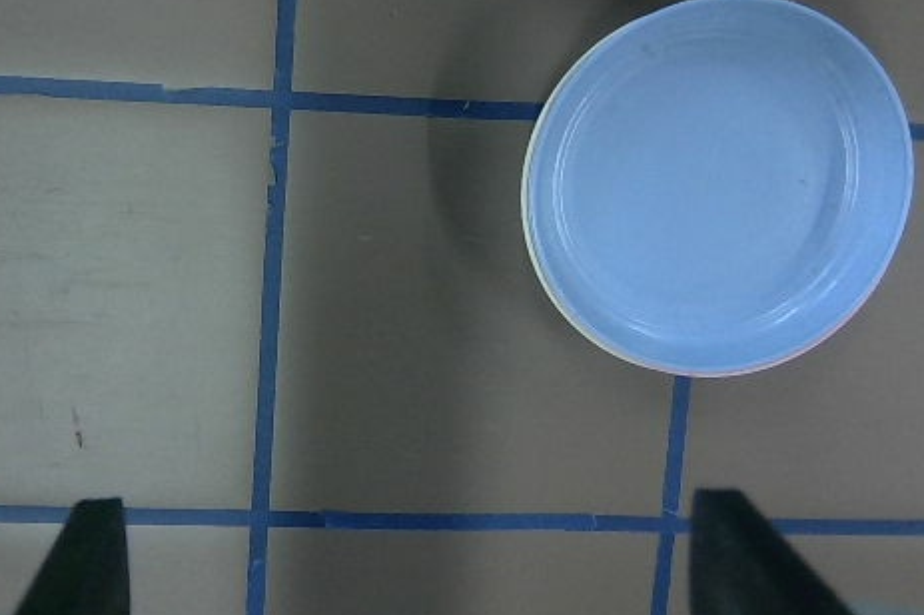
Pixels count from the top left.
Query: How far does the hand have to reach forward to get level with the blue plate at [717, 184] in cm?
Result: About 36.4 centimeters along the axis.
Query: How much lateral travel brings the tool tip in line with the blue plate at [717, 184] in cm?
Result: Close to 20.1 centimeters to the right.
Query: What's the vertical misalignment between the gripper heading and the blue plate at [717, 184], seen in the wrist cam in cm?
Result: Go 1.6 centimeters up.
